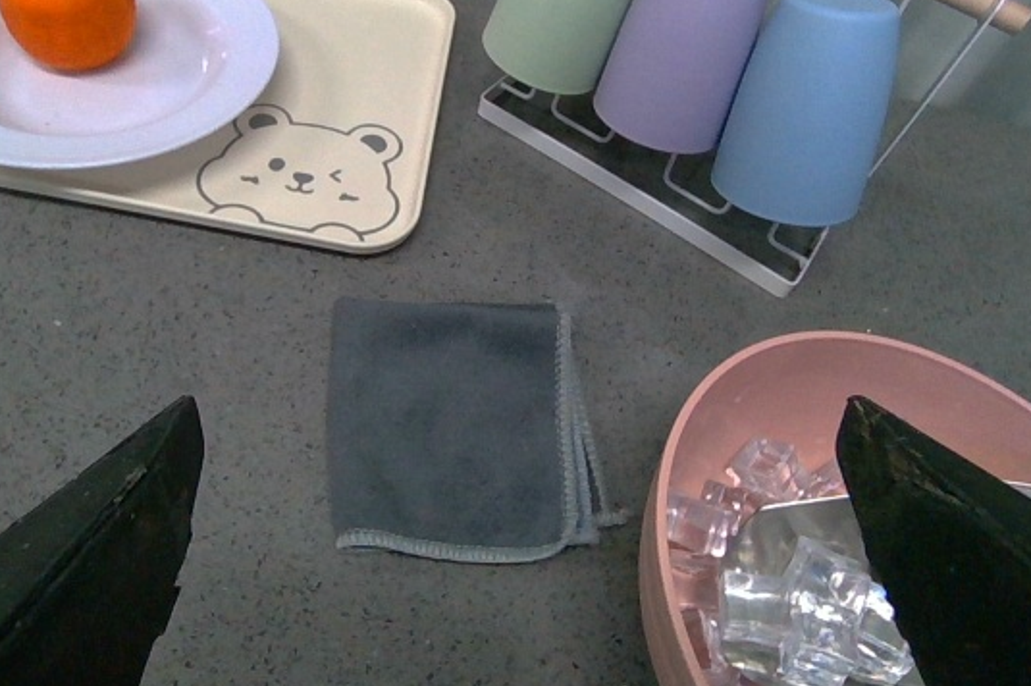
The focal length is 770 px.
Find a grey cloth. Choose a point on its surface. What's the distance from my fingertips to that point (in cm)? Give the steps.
Where the fingertips would meet: at (502, 417), depth ≈ 10.0 cm
Grey cloth: at (461, 451), depth ≈ 34.3 cm
Forward = object depth - fingertip depth = 34.3 - 10.0 = 24.3 cm
Right of the fingertips ≈ 0.1 cm
Down from the fingertips ≈ 7.0 cm
Straight-line distance = √(forward² + right² + down²) = √(24.3² + 0.1² + 7.0²) = 25.3 cm
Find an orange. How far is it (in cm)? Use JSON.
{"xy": [66, 2], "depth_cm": 43.8}
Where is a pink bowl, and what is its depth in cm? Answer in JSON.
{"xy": [785, 388], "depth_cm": 31.5}
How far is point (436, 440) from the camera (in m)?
0.346
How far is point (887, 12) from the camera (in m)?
0.354
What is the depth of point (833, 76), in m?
0.361
